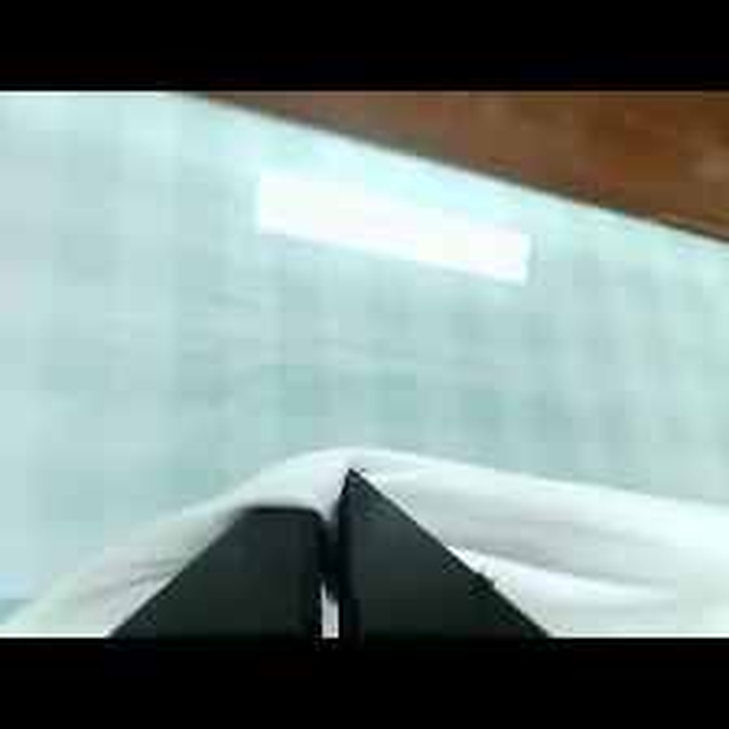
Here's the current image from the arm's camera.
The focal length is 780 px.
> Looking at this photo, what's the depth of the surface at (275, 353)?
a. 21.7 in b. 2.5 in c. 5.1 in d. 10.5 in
a
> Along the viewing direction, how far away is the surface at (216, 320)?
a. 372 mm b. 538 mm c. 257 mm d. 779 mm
b
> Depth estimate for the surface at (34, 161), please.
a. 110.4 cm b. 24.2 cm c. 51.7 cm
c
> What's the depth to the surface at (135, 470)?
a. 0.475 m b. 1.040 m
a
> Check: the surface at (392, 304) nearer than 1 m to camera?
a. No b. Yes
b
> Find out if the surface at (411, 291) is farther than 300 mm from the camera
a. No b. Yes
b
